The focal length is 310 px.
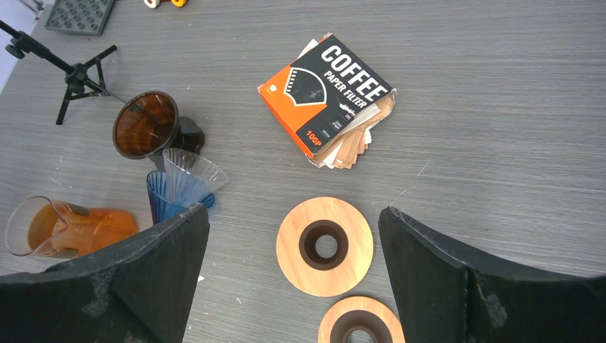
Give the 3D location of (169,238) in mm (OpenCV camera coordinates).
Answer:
(-44, 21, 105)

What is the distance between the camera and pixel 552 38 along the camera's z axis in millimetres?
417

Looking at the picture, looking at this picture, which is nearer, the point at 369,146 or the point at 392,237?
the point at 392,237

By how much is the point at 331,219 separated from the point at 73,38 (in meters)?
0.694

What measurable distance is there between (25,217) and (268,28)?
17.81 inches

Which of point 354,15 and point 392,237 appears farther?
point 354,15

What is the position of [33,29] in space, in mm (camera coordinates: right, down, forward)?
(-618, -339, 712)

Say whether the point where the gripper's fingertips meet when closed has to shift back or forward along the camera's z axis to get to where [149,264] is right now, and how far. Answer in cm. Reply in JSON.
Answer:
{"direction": "back", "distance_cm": 5.8}

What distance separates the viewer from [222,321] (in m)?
0.403

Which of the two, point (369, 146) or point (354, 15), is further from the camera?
point (354, 15)

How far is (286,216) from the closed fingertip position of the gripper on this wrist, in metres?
0.255

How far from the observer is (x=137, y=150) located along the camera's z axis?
1.478 ft

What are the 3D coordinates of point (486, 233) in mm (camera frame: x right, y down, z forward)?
(222, 68, 364)

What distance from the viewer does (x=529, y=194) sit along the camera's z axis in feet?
1.198

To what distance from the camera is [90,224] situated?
410 mm

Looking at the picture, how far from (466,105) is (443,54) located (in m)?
0.089

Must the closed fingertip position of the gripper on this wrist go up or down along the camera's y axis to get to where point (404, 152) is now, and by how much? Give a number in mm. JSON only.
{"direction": "up", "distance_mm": 49}

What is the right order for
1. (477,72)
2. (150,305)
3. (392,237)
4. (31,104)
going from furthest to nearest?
(31,104)
(477,72)
(392,237)
(150,305)

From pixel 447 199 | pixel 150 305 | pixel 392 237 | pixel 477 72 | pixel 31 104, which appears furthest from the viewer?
pixel 31 104

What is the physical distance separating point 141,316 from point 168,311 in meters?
0.018

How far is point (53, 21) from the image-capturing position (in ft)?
2.157

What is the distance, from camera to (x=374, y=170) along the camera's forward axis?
41.9cm

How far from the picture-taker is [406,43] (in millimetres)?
467

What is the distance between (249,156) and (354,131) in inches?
6.45

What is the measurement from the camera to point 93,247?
16.19 inches

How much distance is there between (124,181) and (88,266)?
0.495 metres

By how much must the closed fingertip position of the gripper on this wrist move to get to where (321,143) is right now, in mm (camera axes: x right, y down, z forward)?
(31, -58, 239)
